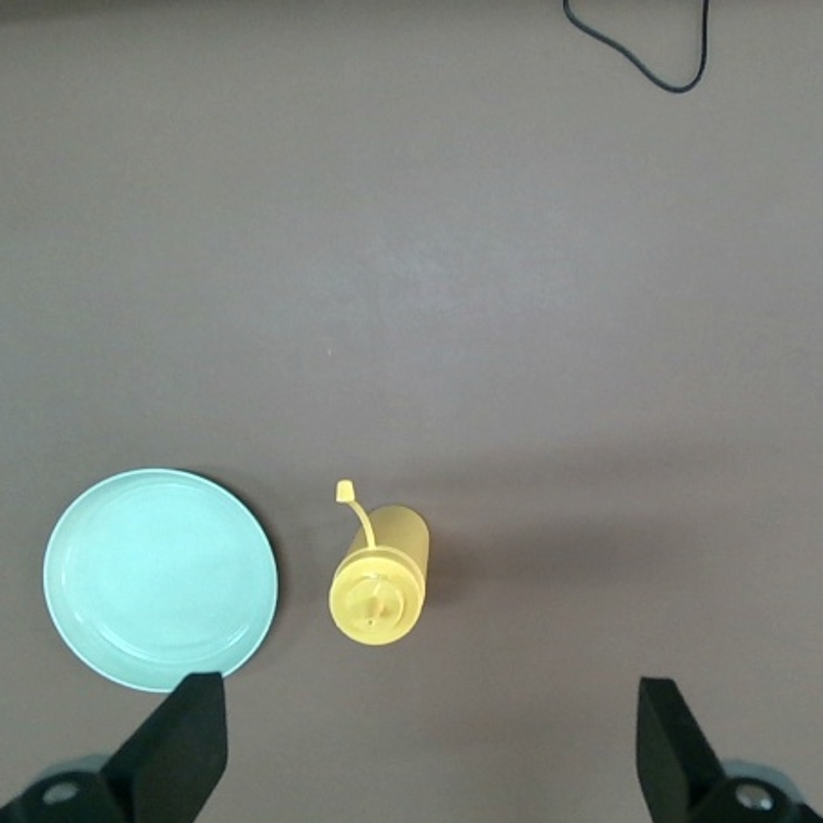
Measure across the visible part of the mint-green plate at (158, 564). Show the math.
Actual span ≈ 19.4 cm
Edge pixels: (50, 607), (269, 548)
Span in pixels = √((269 - 50)² + (607 - 548)²) = 227 px
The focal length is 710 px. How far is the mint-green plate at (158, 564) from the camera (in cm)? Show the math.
Depth = focal length · actual span / span in pixels = 710 · 19.4 / 227 = 60.7 cm
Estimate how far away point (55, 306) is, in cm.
59.5
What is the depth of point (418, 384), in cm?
61.3
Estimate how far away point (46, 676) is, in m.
0.630
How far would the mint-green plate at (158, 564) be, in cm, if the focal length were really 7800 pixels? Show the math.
Depth = focal length · actual span / span in pixels = 7800 · 19.4 / 227 = 666.6 cm
